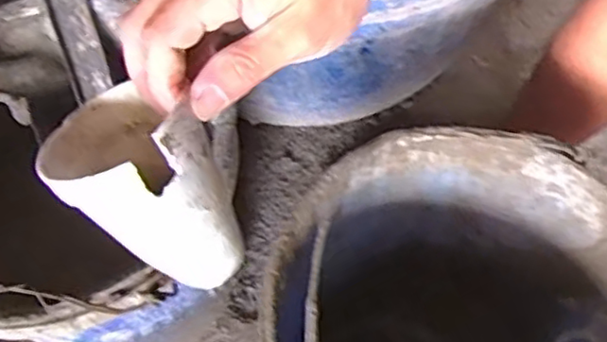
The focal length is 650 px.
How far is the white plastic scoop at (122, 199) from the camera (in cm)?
32.1
